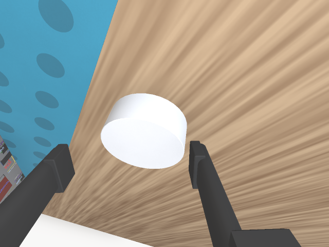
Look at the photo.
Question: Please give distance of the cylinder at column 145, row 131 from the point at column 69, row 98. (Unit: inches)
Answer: 2.7in.

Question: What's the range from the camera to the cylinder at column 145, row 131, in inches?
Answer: 4.7in.

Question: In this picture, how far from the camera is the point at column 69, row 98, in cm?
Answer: 14.2cm.

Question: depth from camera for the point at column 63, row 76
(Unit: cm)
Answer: 12.7cm.

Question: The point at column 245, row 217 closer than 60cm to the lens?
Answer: Yes.

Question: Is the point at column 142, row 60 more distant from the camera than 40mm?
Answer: Yes.

